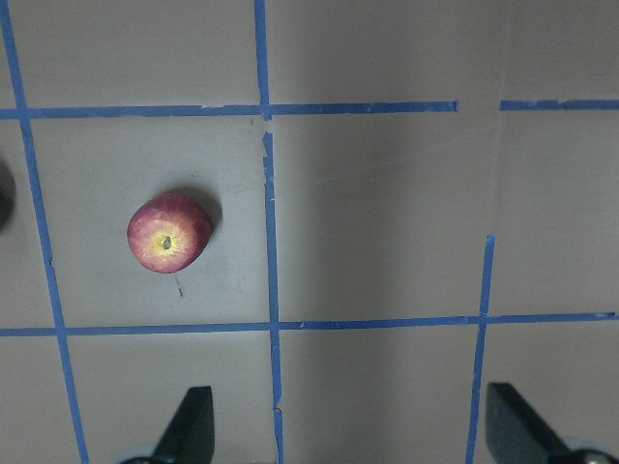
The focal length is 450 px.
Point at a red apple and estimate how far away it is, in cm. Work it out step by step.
Location: (168, 231)
Endpoints: (135, 257), (201, 208)
Size in pixels = sqrt((201 - 135)^2 + (257 - 208)^2) = 82 px
Actual size: about 7.6 cm
Distance from the camera = focal length * actual size / size in pixels = 450 * 7.6 / 82 = 41.7 cm
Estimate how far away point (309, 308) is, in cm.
50.4
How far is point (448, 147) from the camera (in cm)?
45.9
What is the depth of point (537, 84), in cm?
44.5
